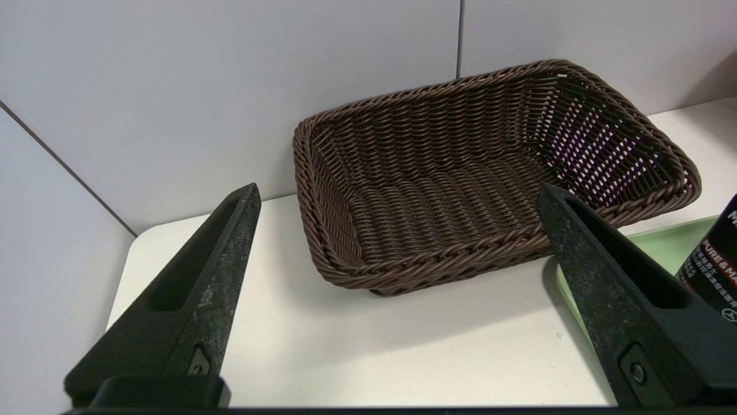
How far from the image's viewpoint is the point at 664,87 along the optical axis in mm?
437

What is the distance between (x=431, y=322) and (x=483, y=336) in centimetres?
4.4

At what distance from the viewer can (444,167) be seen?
0.427m

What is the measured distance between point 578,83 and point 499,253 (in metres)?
0.221

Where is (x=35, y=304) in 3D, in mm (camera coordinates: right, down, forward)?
(-277, 83, 310)

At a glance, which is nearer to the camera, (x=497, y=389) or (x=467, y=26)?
(x=497, y=389)

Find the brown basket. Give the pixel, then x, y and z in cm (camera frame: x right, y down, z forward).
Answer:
(478, 178), at (12.6, -2.9, 41.4)

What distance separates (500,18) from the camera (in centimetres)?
34.1

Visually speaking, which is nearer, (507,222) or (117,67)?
(117,67)

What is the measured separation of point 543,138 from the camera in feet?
1.365

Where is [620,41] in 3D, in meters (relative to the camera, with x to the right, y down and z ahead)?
(0.265, -0.169, 0.382)

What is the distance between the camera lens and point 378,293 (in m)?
0.343

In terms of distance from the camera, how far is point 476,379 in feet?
0.957

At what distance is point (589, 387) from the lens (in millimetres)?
278

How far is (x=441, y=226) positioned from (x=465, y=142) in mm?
103

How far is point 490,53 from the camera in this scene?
0.366 m

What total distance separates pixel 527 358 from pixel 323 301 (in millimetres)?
182
